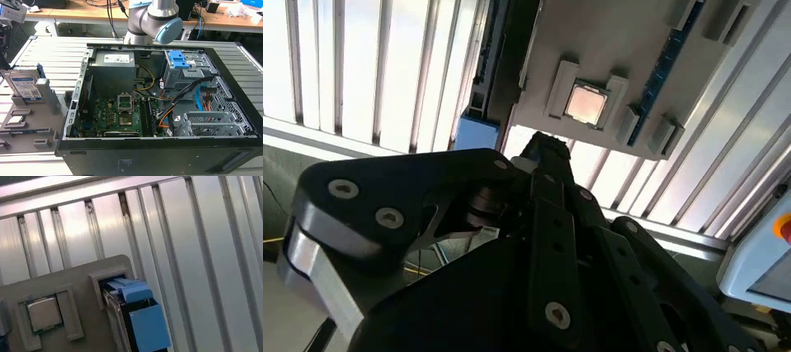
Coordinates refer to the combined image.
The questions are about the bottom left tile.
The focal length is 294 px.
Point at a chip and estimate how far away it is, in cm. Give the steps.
Pixel: (42, 315)
Edges: (40, 298), (48, 329)
Size in pixels = √((48 − 40)² + (329 − 298)²) = 32 px
Real size ≈ 3.4 cm
Depth = focal length × real size ÷ size in pixels = 294 × 3.4 ÷ 32 = 31.2 cm
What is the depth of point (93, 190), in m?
0.339
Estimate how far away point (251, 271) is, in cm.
34.0
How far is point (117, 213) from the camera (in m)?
0.339
